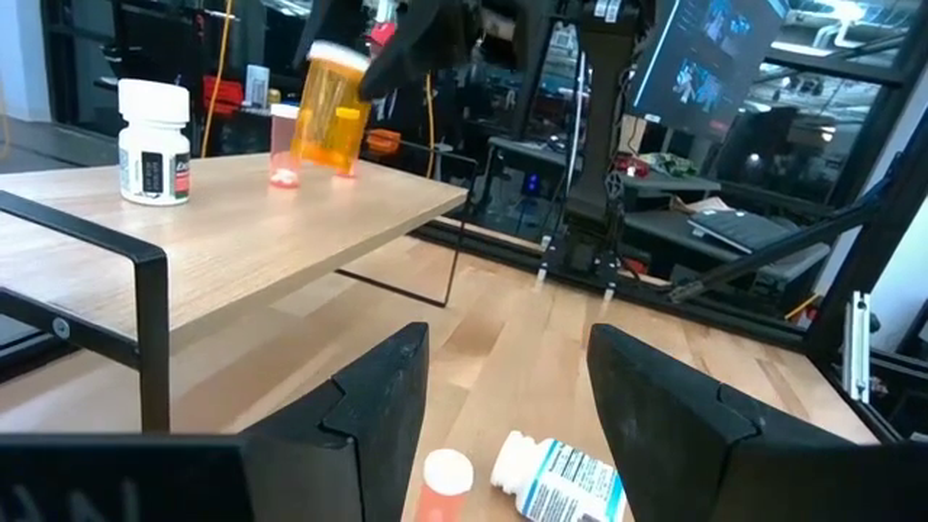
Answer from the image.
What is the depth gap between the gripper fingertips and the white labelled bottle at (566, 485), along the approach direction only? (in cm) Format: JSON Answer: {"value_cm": 13.1}
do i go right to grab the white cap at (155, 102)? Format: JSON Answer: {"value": false}
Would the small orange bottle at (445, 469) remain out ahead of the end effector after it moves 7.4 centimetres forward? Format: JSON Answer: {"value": true}
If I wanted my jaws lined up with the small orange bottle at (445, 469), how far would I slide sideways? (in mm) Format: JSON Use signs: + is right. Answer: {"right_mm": -22}
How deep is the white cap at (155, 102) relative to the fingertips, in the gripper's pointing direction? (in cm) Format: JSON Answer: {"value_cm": 17.7}
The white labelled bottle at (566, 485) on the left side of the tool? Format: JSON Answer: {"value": false}
